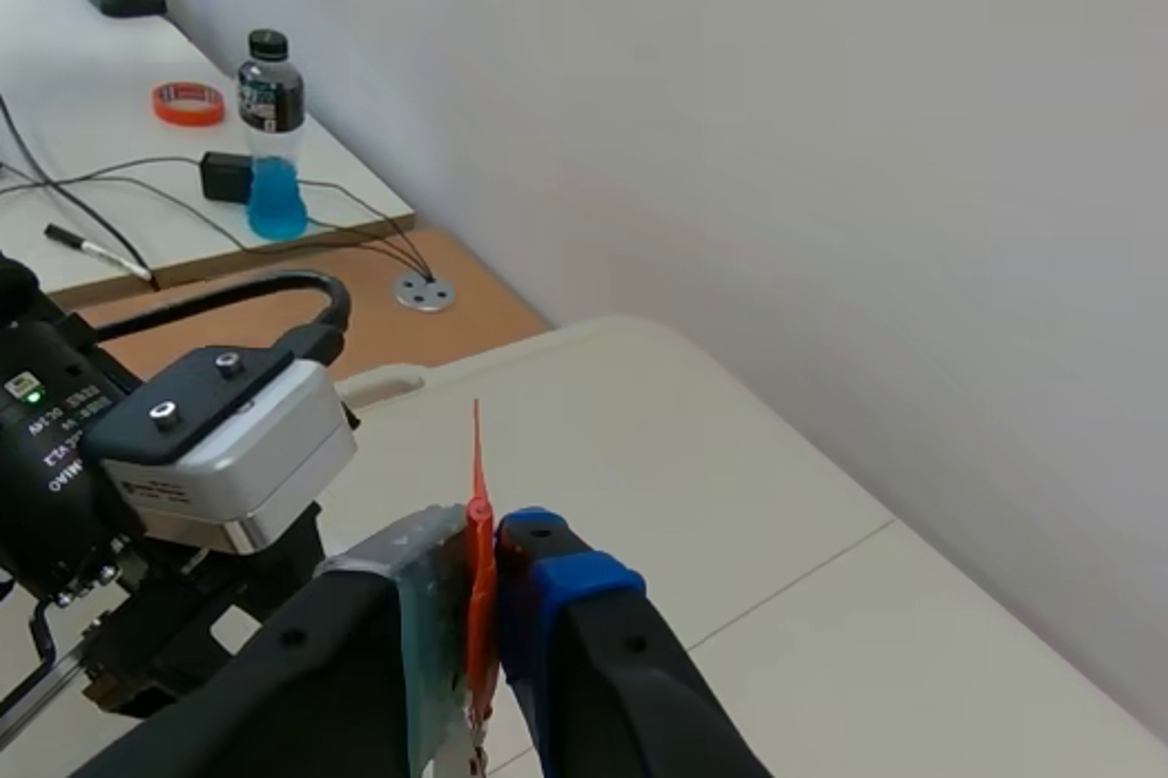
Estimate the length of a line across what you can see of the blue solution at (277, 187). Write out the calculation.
True size ≈ 9.3 cm
Opposite edges: (277, 159), (277, 239)
Apparent size = 239 − 159 = 80 px
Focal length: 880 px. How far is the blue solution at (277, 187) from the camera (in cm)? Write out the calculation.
Depth = focal length × true size / apparent size = 880 × 9.3 / 80 = 102.3 cm
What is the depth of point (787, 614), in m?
0.54
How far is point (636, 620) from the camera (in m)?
0.10
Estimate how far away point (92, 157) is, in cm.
110.7
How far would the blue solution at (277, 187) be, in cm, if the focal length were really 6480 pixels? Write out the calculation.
Depth = focal length × true size / apparent size = 6480 × 9.3 / 80 = 753.3 cm
